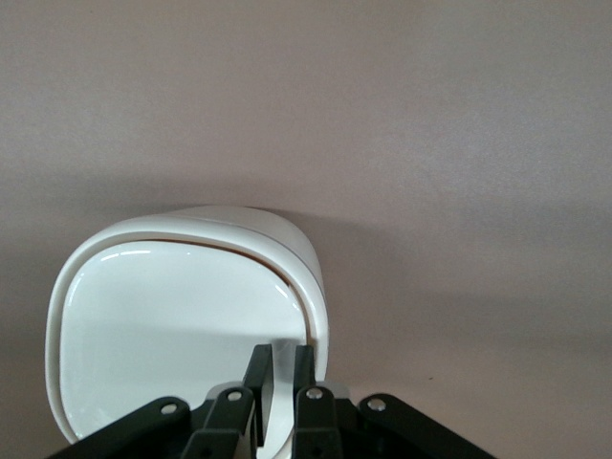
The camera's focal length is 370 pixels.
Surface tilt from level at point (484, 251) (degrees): 0
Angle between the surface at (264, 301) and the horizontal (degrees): 4
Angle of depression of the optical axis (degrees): 81
